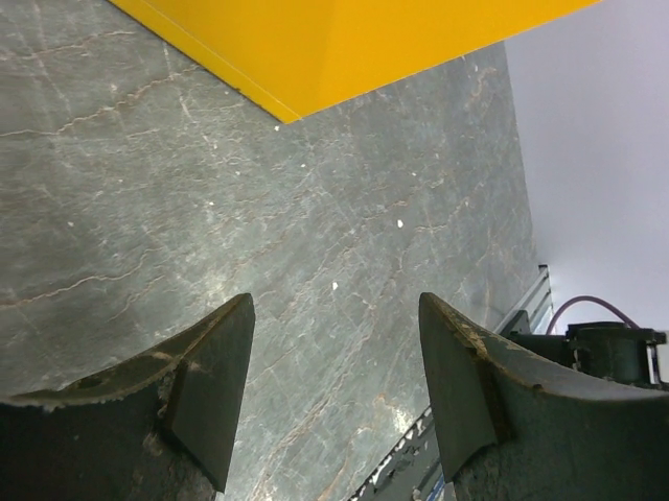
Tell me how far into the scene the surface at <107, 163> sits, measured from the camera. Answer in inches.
Roughly 5.8 inches
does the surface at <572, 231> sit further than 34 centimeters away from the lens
Yes
